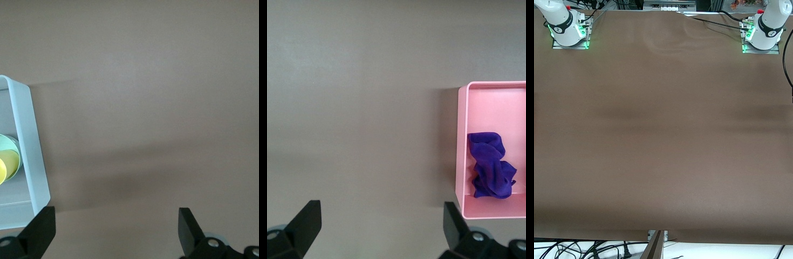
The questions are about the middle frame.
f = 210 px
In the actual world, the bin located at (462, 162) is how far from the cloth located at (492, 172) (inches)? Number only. 3.2
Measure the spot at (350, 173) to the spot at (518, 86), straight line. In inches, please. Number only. 19.5
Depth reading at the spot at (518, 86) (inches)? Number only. 20.5
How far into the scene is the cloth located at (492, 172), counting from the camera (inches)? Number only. 20.0
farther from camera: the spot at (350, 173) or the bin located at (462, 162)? spot at (350, 173)
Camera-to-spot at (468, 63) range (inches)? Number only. 20.6
